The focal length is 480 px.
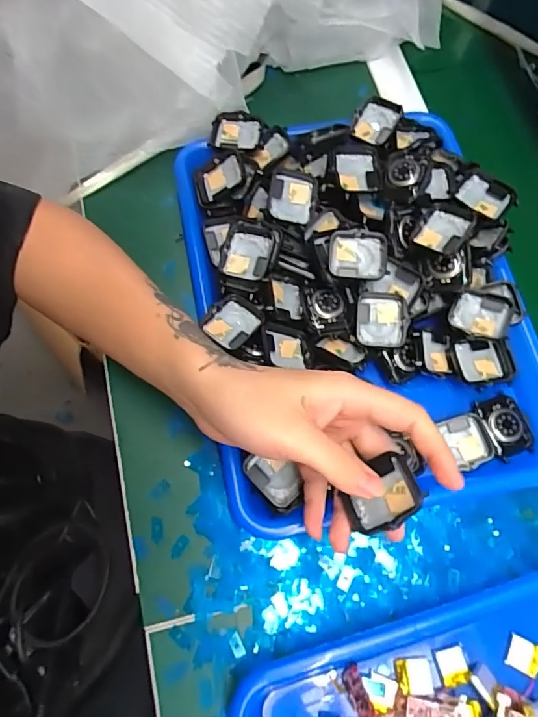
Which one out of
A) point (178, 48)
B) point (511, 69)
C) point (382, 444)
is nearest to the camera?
point (382, 444)

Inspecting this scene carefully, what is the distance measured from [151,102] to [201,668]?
43.9 centimetres

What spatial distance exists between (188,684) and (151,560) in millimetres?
80

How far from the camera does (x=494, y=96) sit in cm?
53.6

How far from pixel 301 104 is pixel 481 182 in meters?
0.210

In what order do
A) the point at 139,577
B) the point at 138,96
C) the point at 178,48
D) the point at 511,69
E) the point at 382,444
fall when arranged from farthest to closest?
the point at 511,69
the point at 138,96
the point at 178,48
the point at 139,577
the point at 382,444

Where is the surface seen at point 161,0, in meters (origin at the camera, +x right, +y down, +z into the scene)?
(-0.082, -0.272, 0.364)

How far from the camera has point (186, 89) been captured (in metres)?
0.385

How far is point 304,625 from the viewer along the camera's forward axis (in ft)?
1.057

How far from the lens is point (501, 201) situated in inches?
14.72

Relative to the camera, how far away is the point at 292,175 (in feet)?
1.224

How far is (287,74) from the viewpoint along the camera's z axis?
1.591ft

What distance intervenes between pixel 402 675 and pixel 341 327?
234mm

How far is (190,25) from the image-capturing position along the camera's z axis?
1.214 ft

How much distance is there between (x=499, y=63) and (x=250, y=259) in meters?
0.375

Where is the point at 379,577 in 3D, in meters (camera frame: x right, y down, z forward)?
(0.076, 0.151, 0.330)

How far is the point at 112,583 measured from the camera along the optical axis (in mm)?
439

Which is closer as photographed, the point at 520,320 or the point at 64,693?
the point at 520,320

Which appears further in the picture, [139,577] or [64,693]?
[64,693]

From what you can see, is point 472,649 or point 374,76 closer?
point 472,649

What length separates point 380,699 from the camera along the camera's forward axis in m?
0.300

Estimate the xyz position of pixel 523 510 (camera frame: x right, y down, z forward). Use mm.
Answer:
(186, 111, 351)

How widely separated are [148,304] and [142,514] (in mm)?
151
